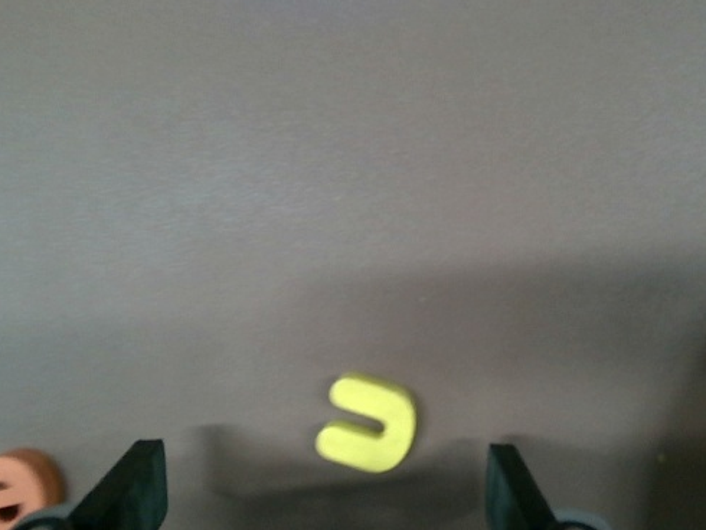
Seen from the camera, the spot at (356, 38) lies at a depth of 15.7 cm.
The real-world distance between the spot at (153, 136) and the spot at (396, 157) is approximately 7.3 cm.
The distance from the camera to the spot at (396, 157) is 15.7 cm.
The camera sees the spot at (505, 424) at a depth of 15.4 cm.
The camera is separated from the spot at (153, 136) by 16.6 cm.
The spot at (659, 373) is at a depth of 14.8 cm.
